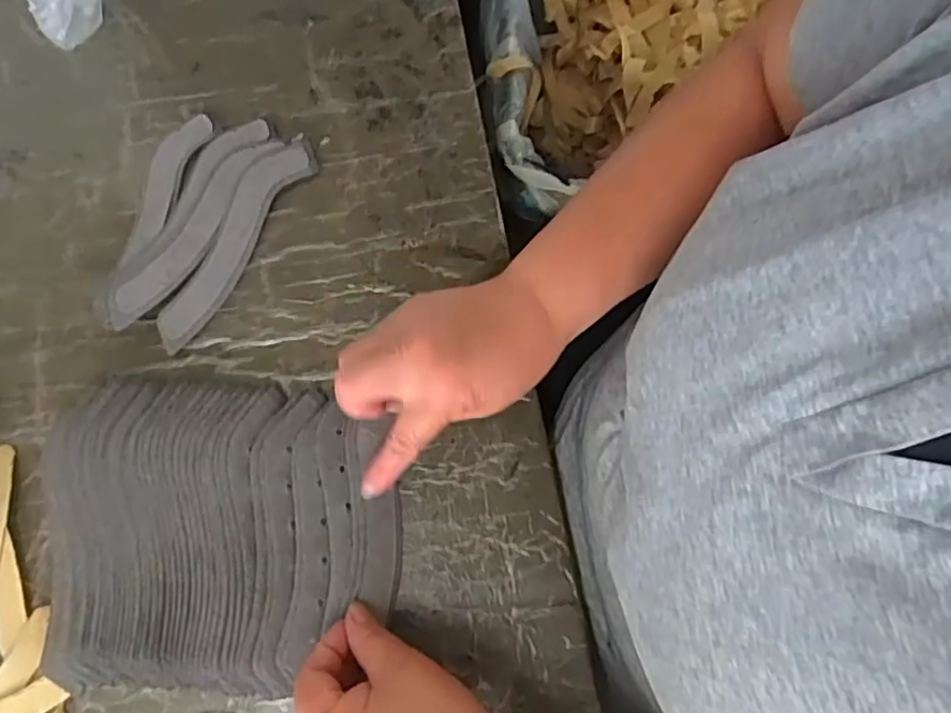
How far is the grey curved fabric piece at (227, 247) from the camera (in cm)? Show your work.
Edge pixels: (302, 141), (162, 344)
Actual size ≈ 16.2 cm
Size in the image = √((302 - 162)² + (344 - 141)²) = 247 px
Focal length ≈ 660 px
Distance from the camera = focal length · actual size / size in the image = 660 · 16.2 / 247 = 43.3 cm
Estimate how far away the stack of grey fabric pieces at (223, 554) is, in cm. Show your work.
Edge pixels: (47, 534), (402, 534)
Actual size ≈ 19.8 cm
Size in the image = 402 - 47 = 355 px
Distance from the camera = focal length · actual size / size in the image = 660 · 19.8 / 355 = 36.8 cm
